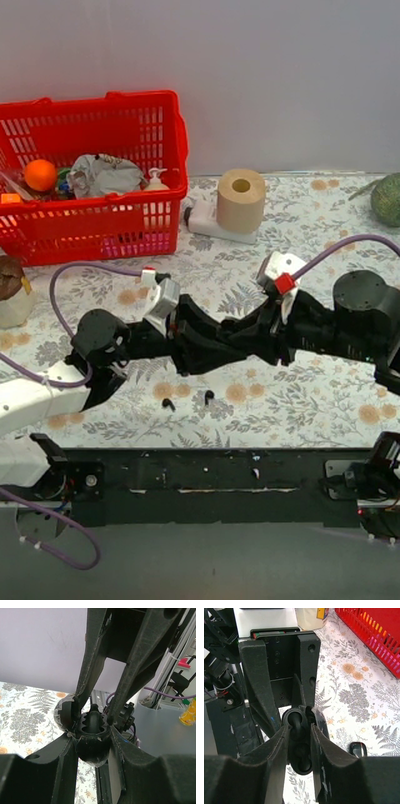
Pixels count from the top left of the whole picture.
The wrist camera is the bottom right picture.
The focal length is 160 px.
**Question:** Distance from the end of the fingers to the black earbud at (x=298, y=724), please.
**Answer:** It measures 0.009 m.

